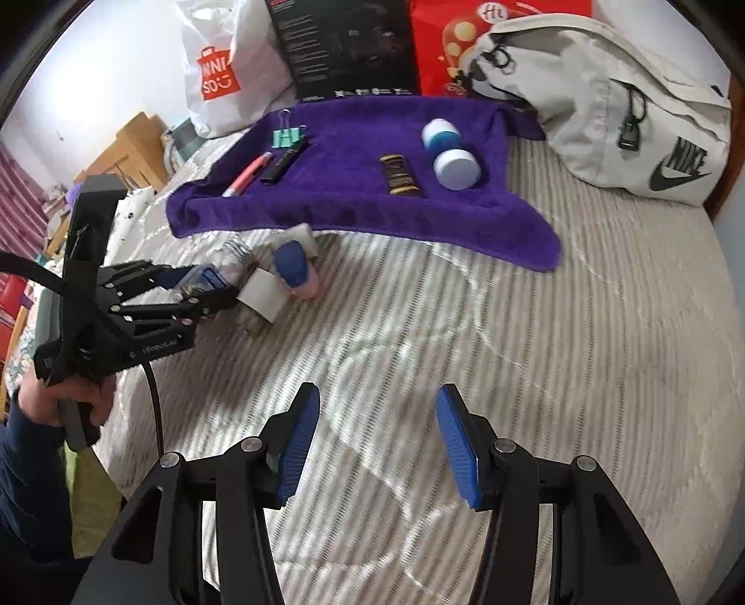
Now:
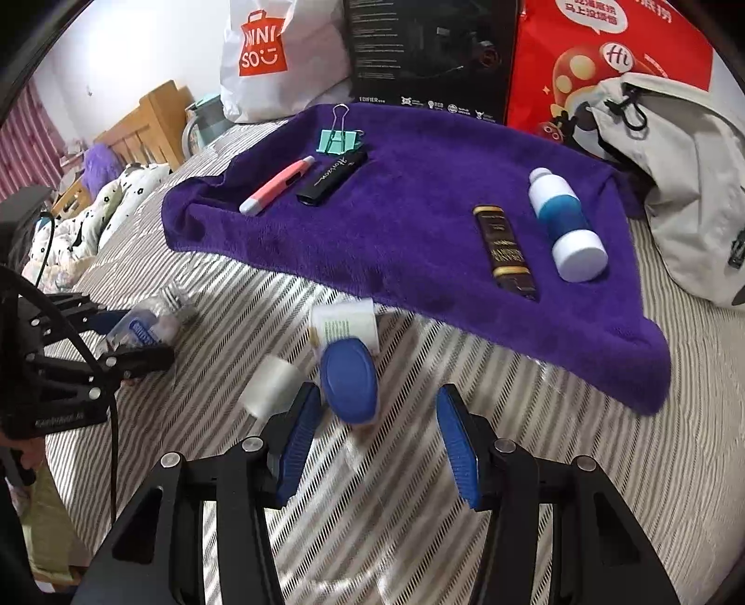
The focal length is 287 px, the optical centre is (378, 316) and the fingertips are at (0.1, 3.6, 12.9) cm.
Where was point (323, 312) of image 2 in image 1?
[277, 235]
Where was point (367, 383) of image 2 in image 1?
[299, 262]
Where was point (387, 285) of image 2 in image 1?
[315, 215]
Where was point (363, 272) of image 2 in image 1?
[300, 210]
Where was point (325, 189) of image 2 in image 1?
[279, 171]
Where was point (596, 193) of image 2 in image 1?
[488, 126]
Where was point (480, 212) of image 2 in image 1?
[384, 160]
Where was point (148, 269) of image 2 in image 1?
[159, 256]
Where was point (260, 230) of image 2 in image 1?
[237, 203]
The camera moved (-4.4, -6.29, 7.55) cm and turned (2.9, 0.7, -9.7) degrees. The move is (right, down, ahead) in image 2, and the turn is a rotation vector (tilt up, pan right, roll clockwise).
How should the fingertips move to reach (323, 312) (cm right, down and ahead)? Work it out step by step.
In image 1: (277, 235)
Lens distortion: too large to triangulate
Depth ≈ 13.3 cm
Right of the camera = (x - centre x) * depth / focal length = (323 - 378) * 13.3 / 287 = -2.5 cm
Down from the camera = (y - centre y) * depth / focal length = (312 - 316) * 13.3 / 287 = -0.2 cm
Offset = (right, down, depth) - fingertips = (-2.5, -0.2, 13.3) - (0.1, 3.6, 12.9) = (-2.6, -3.8, 0.4) cm
Is that point where the fingertips would close? no
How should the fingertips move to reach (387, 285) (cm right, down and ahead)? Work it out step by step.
In image 1: (315, 215)
Lens distortion: too large to triangulate
Depth ≈ 14.5 cm
Right of the camera = (x - centre x) * depth / focal length = (387 - 378) * 14.5 / 287 = 0.5 cm
Down from the camera = (y - centre y) * depth / focal length = (285 - 316) * 14.5 / 287 = -1.6 cm
Offset = (right, down, depth) - fingertips = (0.5, -1.6, 14.5) - (0.1, 3.6, 12.9) = (0.4, -5.2, 1.6) cm
Is that point where the fingertips would close? no
